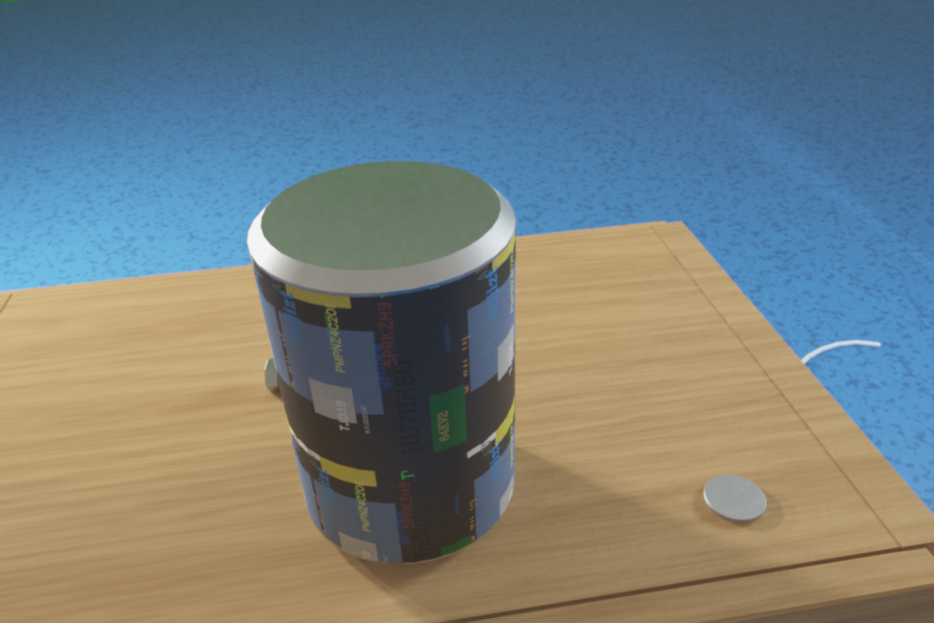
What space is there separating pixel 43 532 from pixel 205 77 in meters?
1.51

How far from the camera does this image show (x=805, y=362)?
74.1 centimetres

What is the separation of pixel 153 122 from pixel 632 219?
903mm

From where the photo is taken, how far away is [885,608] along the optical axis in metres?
0.23

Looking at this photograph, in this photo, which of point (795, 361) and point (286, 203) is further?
point (795, 361)

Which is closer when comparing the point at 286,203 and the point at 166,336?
the point at 286,203

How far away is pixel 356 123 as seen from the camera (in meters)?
1.34

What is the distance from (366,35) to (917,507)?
1791 millimetres

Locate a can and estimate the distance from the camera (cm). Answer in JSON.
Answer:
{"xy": [395, 352], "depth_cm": 19.1}

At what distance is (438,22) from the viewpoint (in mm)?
1916

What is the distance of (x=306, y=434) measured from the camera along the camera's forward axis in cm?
21.9

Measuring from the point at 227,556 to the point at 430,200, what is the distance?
0.445ft

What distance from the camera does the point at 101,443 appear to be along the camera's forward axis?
0.964 ft

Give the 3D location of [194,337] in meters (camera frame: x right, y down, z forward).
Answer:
(-0.127, 0.012, 0.351)

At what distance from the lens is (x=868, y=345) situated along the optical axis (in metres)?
0.76

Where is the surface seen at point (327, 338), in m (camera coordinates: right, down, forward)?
(-0.035, 0.007, 0.191)

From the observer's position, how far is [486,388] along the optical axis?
0.700ft

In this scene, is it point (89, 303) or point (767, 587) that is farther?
point (89, 303)
